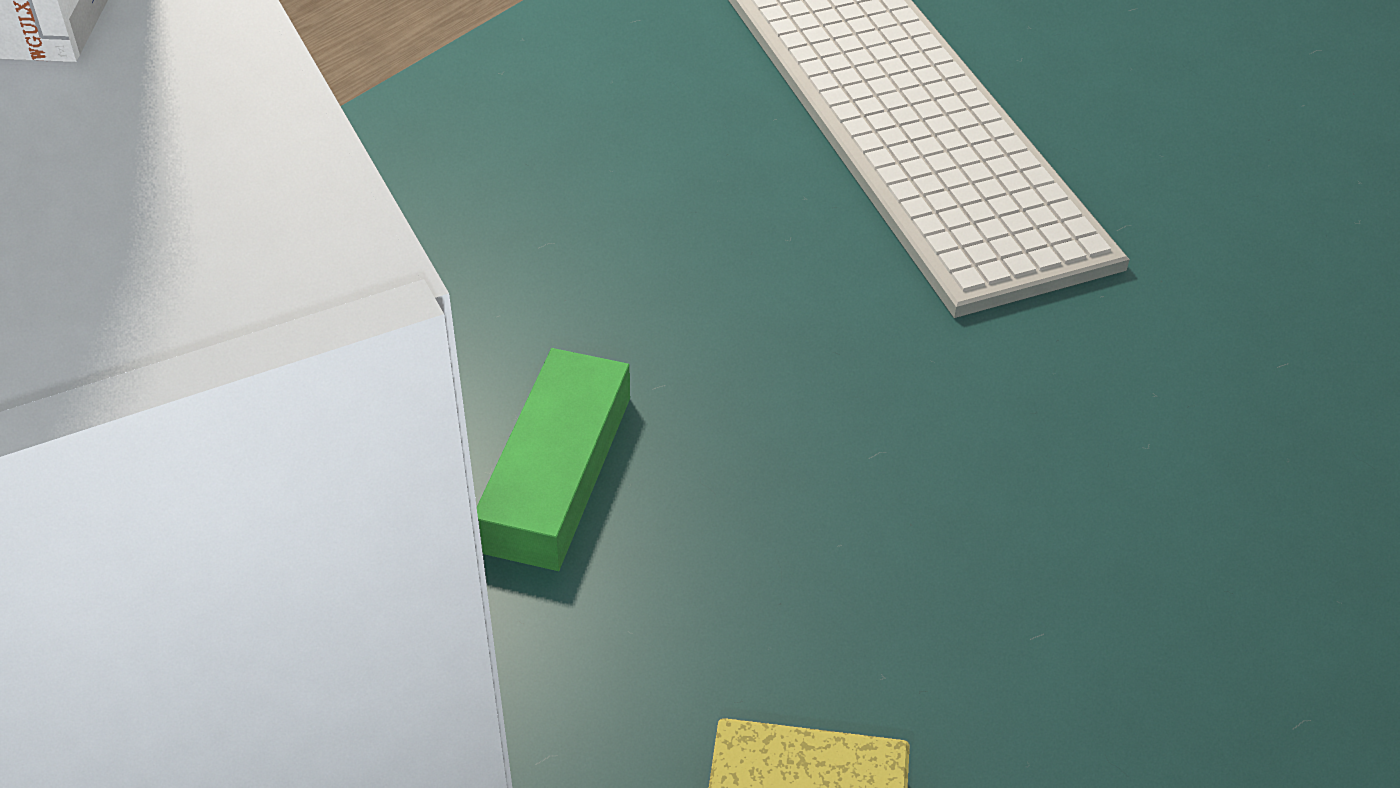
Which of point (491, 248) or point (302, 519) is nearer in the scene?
point (302, 519)

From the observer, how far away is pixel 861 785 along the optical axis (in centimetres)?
82.0

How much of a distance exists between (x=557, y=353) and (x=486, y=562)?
0.14m

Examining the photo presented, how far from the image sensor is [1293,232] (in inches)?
45.59

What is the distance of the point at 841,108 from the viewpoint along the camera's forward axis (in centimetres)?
121.8

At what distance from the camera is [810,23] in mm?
1292

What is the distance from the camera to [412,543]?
0.42 m

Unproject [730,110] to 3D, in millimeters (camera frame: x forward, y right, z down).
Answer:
(1243, 23, -210)

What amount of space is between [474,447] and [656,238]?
0.22 meters

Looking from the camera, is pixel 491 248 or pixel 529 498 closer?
pixel 529 498

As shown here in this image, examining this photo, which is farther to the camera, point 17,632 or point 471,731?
point 471,731

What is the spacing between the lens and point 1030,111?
1247 mm

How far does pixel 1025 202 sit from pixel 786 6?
280 mm

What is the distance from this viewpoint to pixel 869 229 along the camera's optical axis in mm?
1153

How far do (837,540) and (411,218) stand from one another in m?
0.39

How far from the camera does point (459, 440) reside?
1.307 ft

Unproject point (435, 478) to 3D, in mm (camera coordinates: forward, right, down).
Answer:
(404, -64, 20)

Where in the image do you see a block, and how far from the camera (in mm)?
(553, 459), 963 mm
